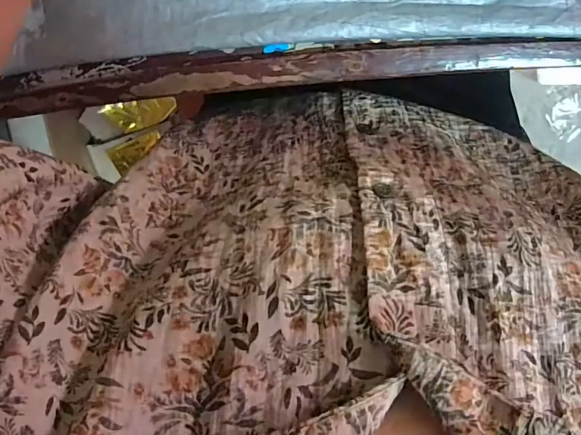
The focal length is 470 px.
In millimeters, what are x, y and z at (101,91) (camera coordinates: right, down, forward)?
(-142, -90, 319)

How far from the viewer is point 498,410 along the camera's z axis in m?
0.167

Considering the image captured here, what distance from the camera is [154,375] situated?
183 millimetres

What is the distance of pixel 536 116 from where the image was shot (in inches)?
41.75

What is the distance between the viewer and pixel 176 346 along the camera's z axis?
7.64 inches

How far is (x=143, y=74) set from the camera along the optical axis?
32.5cm

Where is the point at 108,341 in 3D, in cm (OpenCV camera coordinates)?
(-8.6, 6.1, 20.6)

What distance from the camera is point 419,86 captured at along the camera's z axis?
492mm

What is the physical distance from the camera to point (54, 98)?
0.324m

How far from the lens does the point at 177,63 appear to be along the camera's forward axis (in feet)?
1.051

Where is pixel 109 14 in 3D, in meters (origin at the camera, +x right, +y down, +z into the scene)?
(-0.136, -0.145, 0.303)

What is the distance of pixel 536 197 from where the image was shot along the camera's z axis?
297 mm
